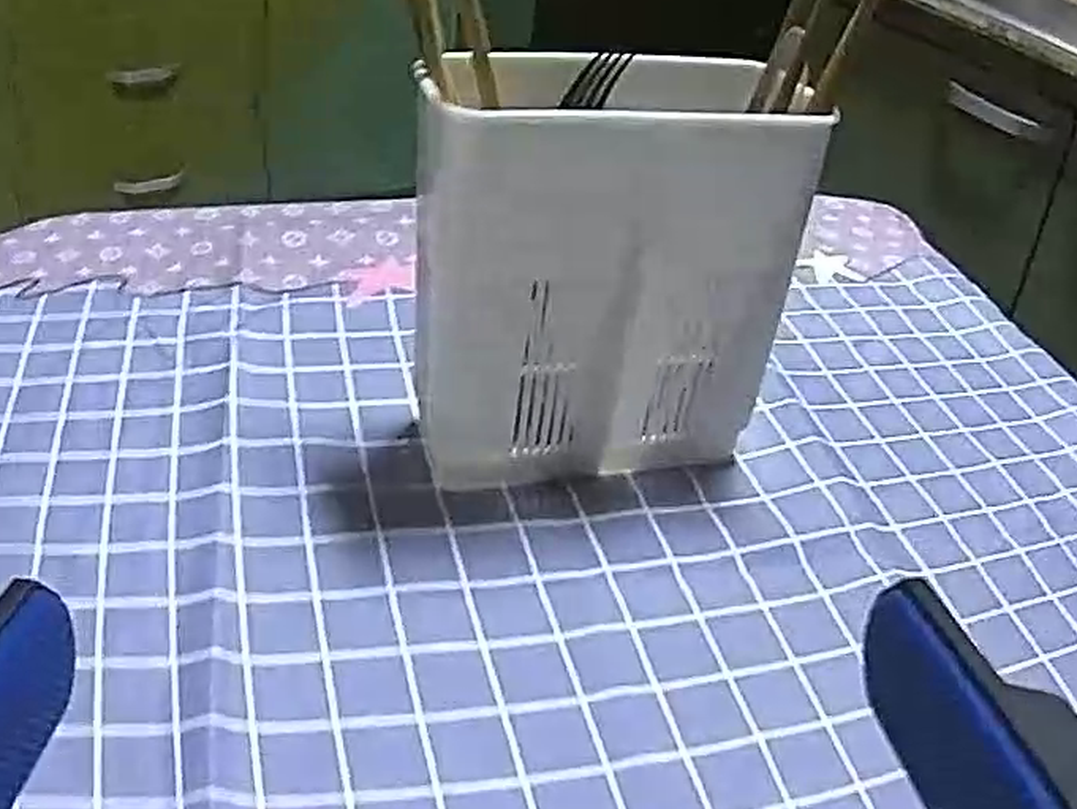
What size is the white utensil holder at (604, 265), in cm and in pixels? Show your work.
True size ≈ 15.9 cm
Edges: (622, 471), (626, 70)
Apparent size = √((626 - 622)² + (471 - 70)²) = 401 px
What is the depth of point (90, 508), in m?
0.357
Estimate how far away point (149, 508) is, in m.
0.361
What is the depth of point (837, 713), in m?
0.296
